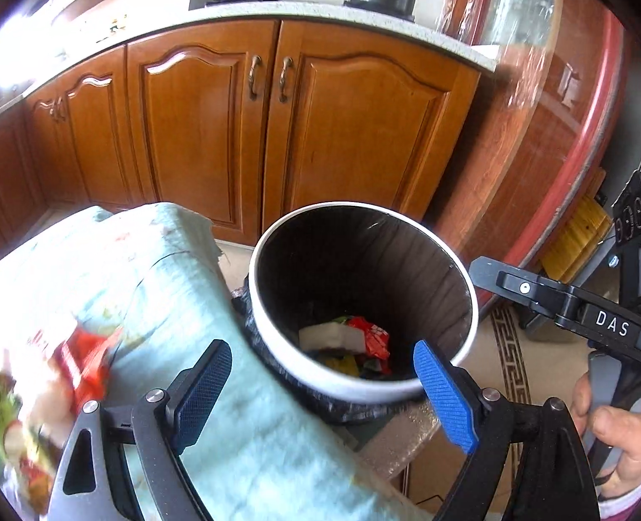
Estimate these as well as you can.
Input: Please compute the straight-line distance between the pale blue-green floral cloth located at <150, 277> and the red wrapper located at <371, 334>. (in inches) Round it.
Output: 10 inches
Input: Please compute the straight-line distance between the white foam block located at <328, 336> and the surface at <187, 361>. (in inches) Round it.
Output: 6 inches
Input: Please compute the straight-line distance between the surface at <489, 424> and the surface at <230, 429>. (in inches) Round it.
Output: 5 inches
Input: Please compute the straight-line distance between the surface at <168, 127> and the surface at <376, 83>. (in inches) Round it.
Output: 21 inches
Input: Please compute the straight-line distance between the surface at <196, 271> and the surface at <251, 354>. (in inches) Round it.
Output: 4 inches
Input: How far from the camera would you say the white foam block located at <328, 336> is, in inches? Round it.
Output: 10 inches
